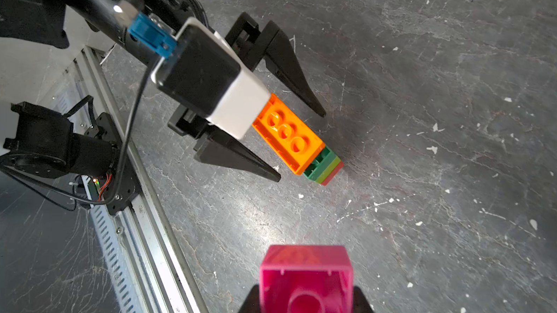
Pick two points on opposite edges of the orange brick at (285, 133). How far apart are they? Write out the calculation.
Actual size ~ 3.2 cm
Edge pixels: (272, 147), (300, 120)
Size in pixels = sqrt((300 - 272)**2 + (147 - 120)**2) = 39 px
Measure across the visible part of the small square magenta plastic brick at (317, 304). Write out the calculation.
Actual size ~ 3.1 cm
Edge pixels: (260, 304), (352, 305)
Size in pixels = sqrt((352 - 260)**2 + (305 - 304)**2) = 92 px
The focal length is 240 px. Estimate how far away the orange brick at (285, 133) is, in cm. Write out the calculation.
Distance from the camera = focal length * actual size / size in pixels = 240 * 3.2 / 39 = 19.7 cm
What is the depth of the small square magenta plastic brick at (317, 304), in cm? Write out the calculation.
Distance from the camera = focal length * actual size / size in pixels = 240 * 3.1 / 92 = 8.1 cm
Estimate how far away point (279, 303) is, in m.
0.085
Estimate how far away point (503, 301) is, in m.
0.228
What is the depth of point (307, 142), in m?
0.189
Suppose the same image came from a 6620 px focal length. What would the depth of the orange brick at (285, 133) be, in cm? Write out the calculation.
Distance from the camera = focal length * actual size / size in pixels = 6620 * 3.2 / 39 = 543.2 cm
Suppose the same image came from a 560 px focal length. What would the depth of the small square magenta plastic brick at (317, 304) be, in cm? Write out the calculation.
Distance from the camera = focal length * actual size / size in pixels = 560 * 3.1 / 92 = 18.9 cm
